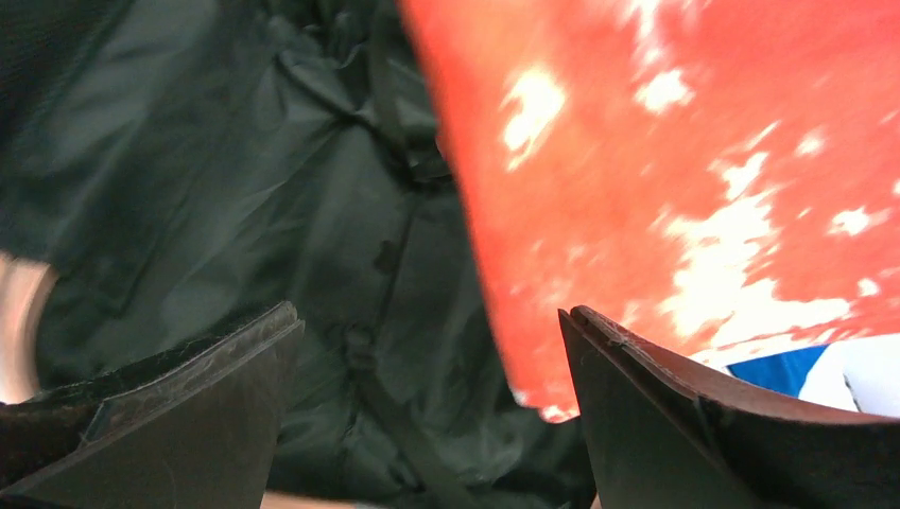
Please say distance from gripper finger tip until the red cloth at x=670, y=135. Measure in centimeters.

10.3

